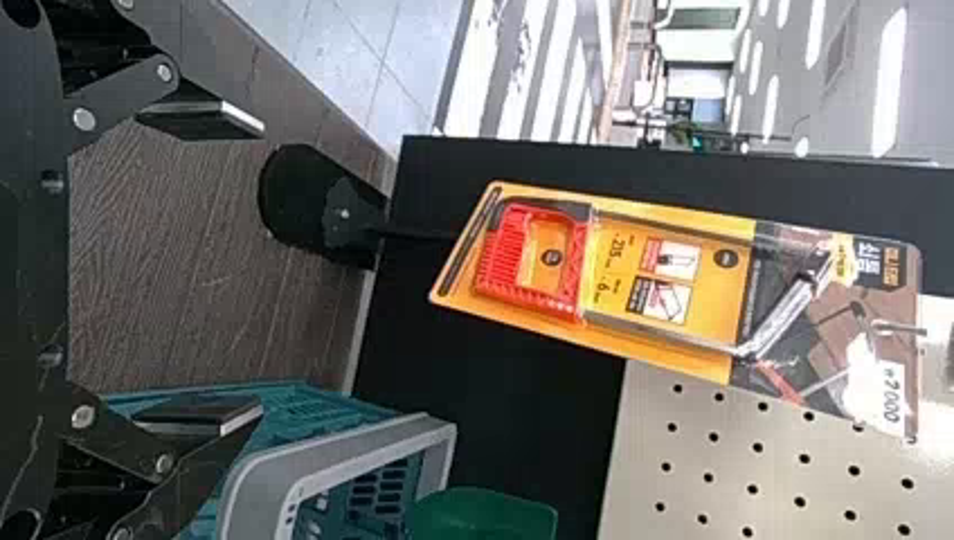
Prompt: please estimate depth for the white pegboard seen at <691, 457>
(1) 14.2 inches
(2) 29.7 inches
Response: 1

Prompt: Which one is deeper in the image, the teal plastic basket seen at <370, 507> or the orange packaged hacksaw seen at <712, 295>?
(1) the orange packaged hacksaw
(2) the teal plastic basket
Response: 2

